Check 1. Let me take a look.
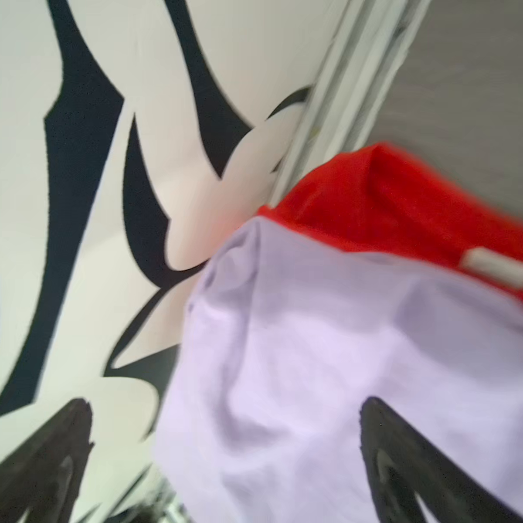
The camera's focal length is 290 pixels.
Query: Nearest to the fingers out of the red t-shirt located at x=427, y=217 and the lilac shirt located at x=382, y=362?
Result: It's the lilac shirt that's closer.
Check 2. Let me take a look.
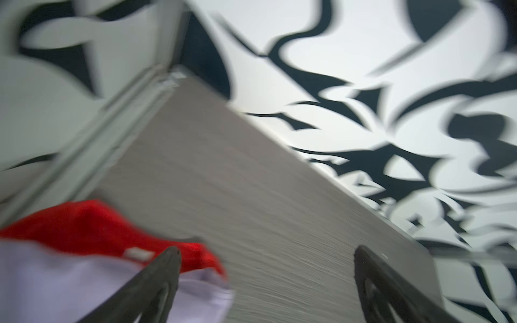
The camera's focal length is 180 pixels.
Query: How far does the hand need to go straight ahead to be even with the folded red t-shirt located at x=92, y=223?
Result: The folded red t-shirt located at x=92, y=223: 4.0 inches.
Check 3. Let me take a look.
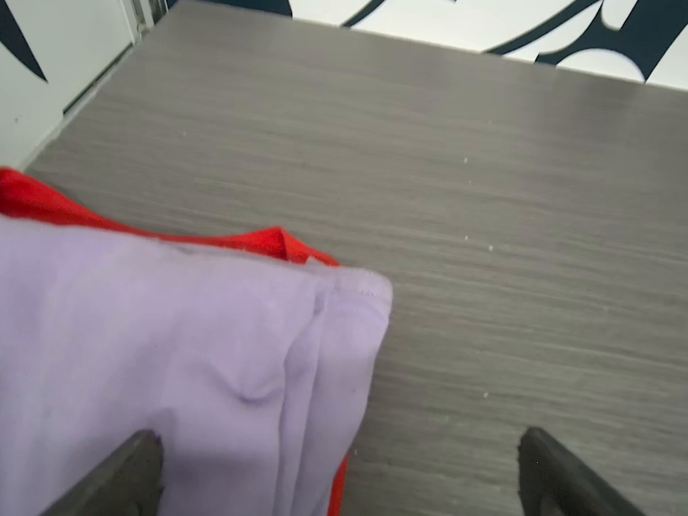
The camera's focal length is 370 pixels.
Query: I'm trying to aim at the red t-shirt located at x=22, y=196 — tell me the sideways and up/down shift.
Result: About 6.6 inches to the left and 0.8 inches up.
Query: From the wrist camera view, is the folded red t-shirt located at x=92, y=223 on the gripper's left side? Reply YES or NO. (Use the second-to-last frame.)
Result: YES
